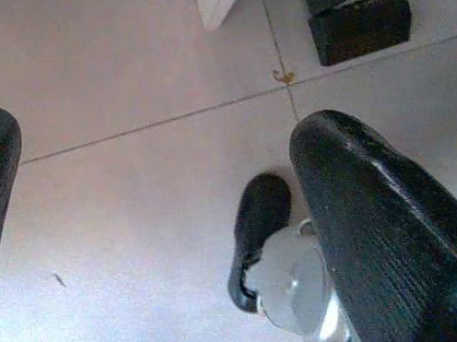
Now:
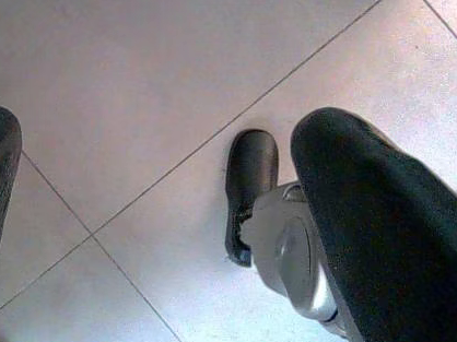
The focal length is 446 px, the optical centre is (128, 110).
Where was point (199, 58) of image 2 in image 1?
[78, 77]
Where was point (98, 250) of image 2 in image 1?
out of view
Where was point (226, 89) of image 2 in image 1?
[91, 114]
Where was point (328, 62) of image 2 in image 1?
[188, 130]
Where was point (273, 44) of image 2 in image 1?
[148, 93]
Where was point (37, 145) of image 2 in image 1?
out of view
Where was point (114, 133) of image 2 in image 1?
out of view
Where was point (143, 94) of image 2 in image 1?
[17, 87]
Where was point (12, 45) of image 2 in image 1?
out of view
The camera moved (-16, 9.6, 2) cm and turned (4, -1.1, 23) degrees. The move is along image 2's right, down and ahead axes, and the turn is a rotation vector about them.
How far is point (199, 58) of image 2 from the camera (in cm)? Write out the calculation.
In image 1: (78, 77)
Lens distortion: small
Corrected for the turn = (78, 77) rotated by (-4, 1.1, -23) degrees = (84, 128)
Parallax in x = 84 - 199 = -115 px
Pixels from centre = 84 - 128 = -44 px
Depth = (focal length * move right - pixels from centre * move ahead) / parallax = (446 * (-16) - (-44) * 2) / (-115) = (-7136 - (-88)) / (-115) = -7048 / (-115) = 61.3 cm
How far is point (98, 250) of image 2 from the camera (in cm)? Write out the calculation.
In image 1: out of view, so can't triangulate
Depth by eye: about 63.5 cm
